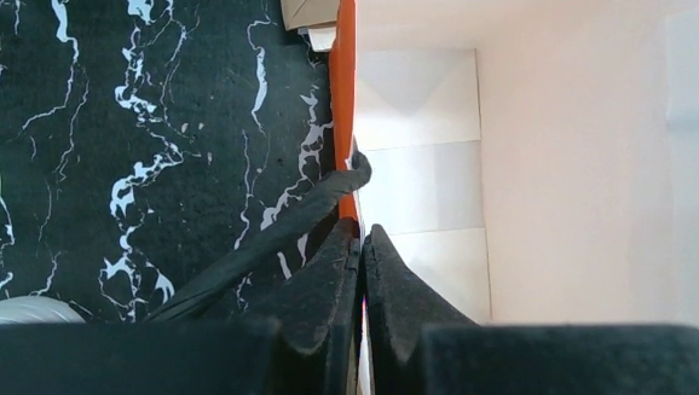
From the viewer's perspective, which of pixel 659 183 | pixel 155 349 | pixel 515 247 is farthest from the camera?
pixel 515 247

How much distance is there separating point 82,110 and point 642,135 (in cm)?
35.8

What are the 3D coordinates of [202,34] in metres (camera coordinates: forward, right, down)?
(0.386, -0.109, -0.121)

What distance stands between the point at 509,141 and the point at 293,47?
6.93 inches

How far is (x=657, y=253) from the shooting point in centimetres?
21.8

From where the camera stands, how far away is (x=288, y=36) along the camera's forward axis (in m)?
0.391

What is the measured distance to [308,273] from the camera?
0.344 feet

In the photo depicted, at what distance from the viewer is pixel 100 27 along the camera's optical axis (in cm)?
38.0

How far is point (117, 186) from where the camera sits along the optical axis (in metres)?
0.382

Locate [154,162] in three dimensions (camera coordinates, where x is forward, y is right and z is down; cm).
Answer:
(38.3, -14.1, -2.6)

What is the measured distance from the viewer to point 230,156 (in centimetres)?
38.8

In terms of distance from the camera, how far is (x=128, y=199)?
382 mm

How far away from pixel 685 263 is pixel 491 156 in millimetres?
168

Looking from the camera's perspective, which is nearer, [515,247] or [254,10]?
[515,247]

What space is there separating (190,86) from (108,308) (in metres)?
0.170

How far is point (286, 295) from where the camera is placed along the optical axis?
0.306 feet

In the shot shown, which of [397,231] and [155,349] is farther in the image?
[397,231]

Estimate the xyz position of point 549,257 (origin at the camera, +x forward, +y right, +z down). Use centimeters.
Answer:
(28.7, 11.1, 3.3)

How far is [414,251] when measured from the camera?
0.390 meters

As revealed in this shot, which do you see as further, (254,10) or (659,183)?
(254,10)

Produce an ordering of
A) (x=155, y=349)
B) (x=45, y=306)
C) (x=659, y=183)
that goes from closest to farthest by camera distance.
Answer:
(x=155, y=349)
(x=659, y=183)
(x=45, y=306)

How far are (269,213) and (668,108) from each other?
26.8cm
